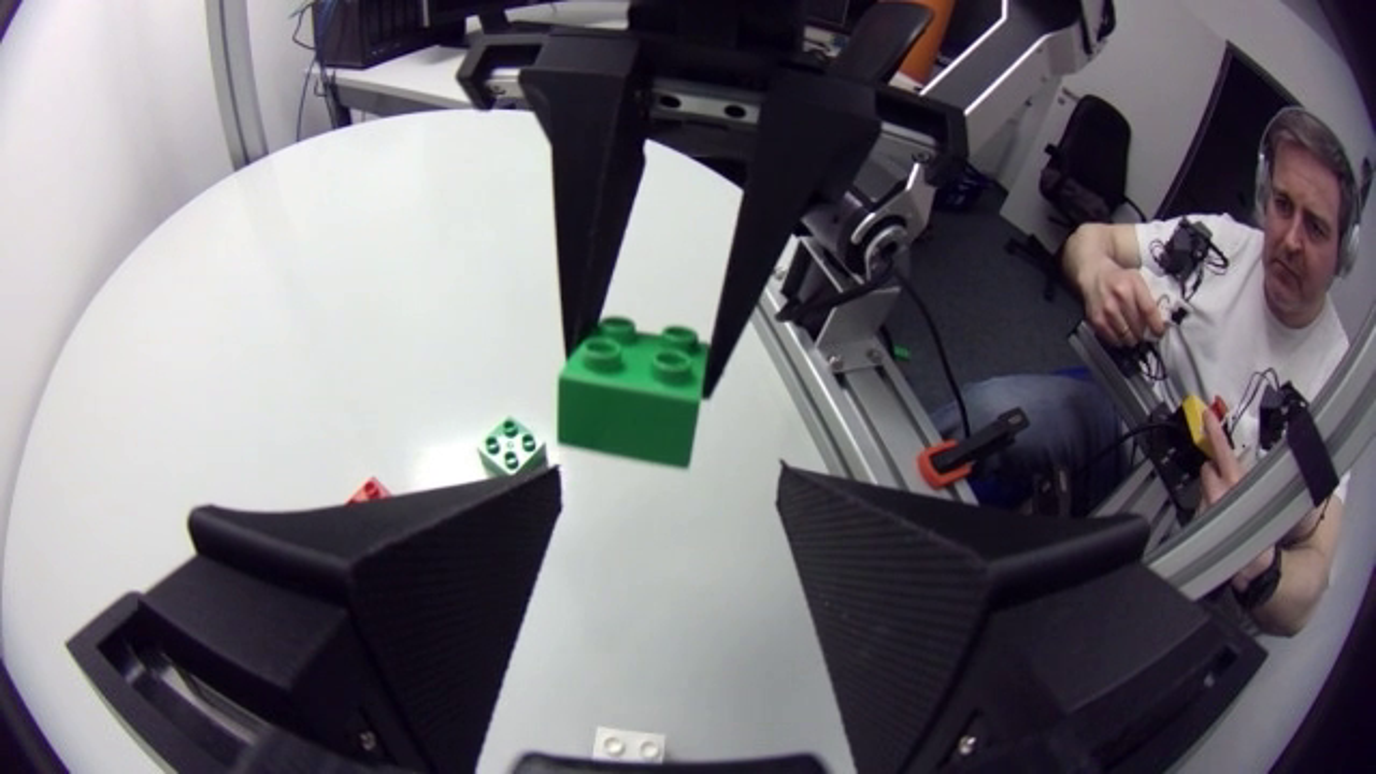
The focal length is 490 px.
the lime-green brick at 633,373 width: 3.2 cm
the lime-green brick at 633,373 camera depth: 11.3 cm
